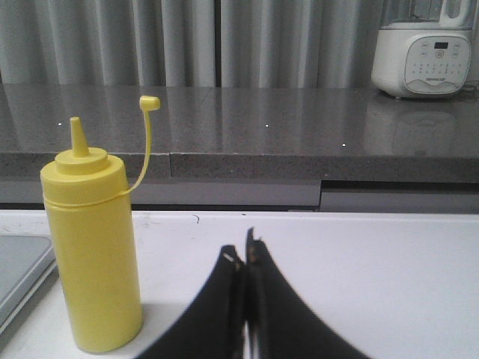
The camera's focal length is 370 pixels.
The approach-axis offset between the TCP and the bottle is 14.7 cm.
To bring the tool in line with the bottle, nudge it left.
